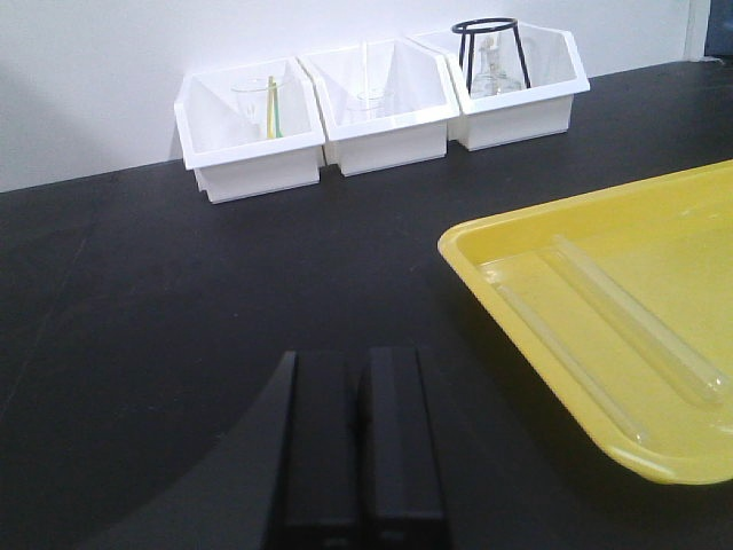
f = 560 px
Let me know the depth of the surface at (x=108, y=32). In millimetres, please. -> 737 millimetres
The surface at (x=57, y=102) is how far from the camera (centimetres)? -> 76.0 centimetres
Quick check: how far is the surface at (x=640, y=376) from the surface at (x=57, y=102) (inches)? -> 29.8 inches
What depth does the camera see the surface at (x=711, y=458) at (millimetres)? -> 246 millimetres
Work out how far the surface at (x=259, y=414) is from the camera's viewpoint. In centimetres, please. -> 9.4 centimetres
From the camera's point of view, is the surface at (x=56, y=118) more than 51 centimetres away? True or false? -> true
